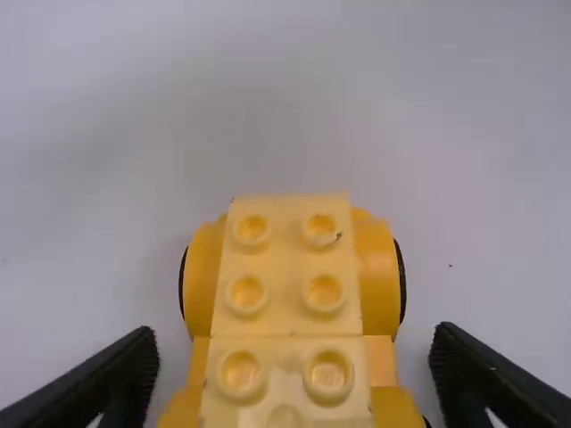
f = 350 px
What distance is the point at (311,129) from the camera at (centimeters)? Depth: 16.7 cm.
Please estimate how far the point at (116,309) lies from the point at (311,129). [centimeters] It comes to 11.2 cm.
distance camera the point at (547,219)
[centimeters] Looks like 13.0 cm.
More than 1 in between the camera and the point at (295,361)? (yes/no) Yes
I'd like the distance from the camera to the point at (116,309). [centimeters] Maybe 11.7 cm.
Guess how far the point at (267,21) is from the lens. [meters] Roughly 0.236 m.
